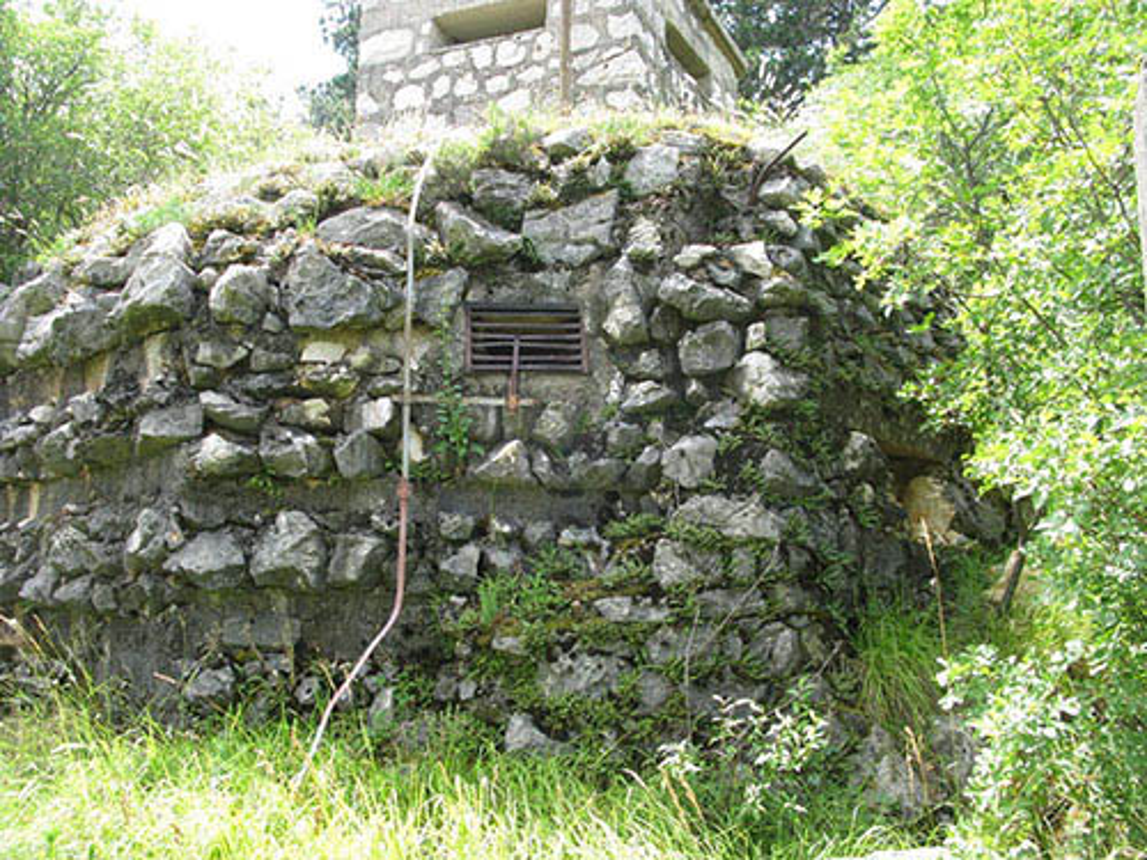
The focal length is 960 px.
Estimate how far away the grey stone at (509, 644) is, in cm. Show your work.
Edges: (490, 643), (526, 646)
Actual span ≈ 13.8 cm
Span in the image = √((526 - 490)² + (646 - 643)²) = 36 px
Depth = focal length · actual span / span in the image = 960 · 13.8 / 36 = 368.0 cm
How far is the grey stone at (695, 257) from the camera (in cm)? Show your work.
Edges: (676, 266), (715, 246)
Actual span ≈ 18.9 cm
Span in the image = √((715 - 676)² + (266 - 246)²) = 44 px
Depth = focal length · actual span / span in the image = 960 · 18.9 / 44 = 412.4 cm
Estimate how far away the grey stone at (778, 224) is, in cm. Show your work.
Edges: (761, 211), (793, 237)
Actual span ≈ 18.6 cm
Span in the image = √((793 - 761)² + (237 - 211)²) = 41 px
Depth = focal length · actual span / span in the image = 960 · 18.6 / 41 = 435.5 cm
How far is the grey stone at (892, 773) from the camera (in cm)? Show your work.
Edges: (885, 730), (886, 813)
Actual span ≈ 30.0 cm
Span in the image = √((886 - 885)² + (813 - 730)²) = 83 px
Depth = focal length · actual span / span in the image = 960 · 30.0 / 83 = 347.0 cm
